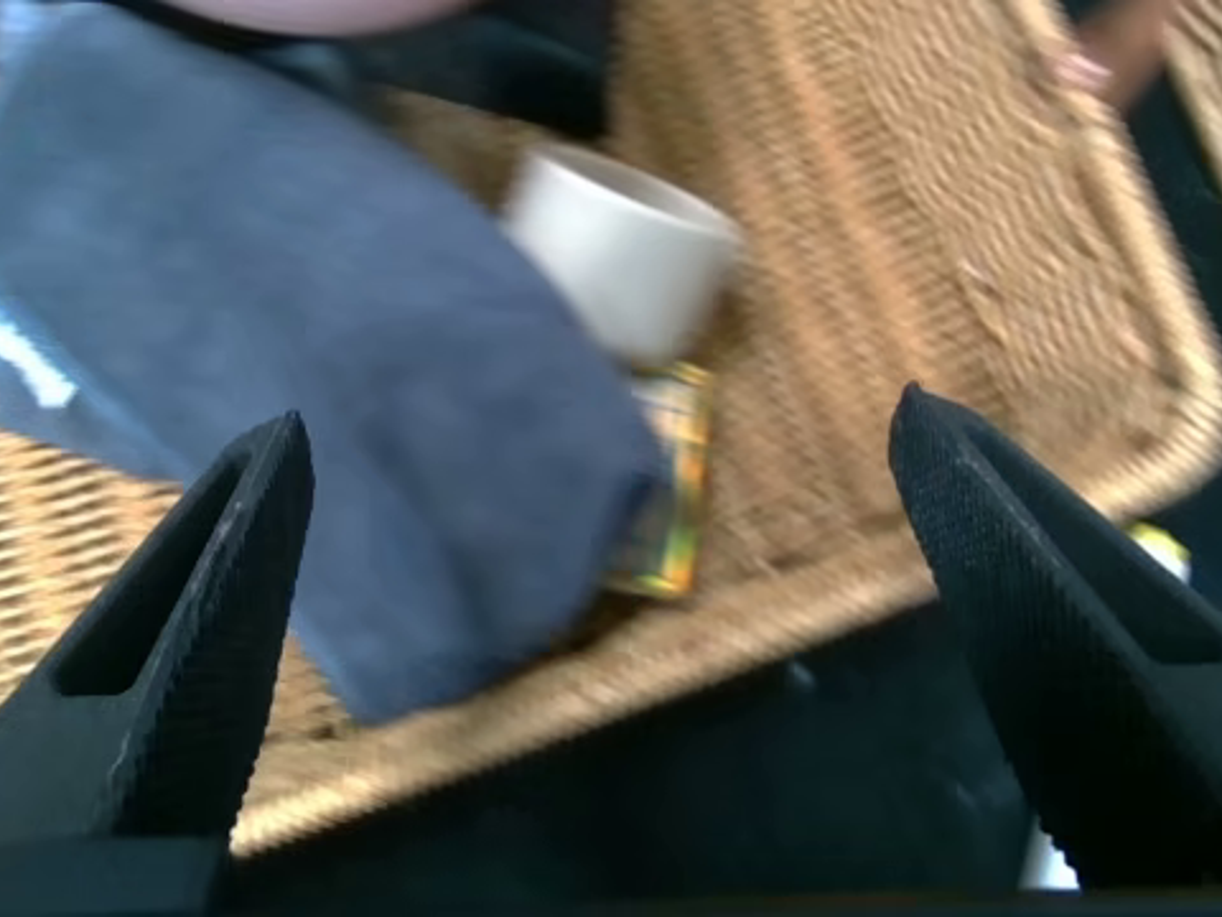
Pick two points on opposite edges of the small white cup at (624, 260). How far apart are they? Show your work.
Actual size ≈ 6.1 cm
Endpoints: (508, 202), (715, 306)
Size in pixels = sqrt((715 - 508)^2 + (306 - 202)^2) = 232 px
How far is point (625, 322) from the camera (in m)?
0.207
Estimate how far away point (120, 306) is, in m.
0.194
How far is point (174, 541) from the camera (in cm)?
9.3
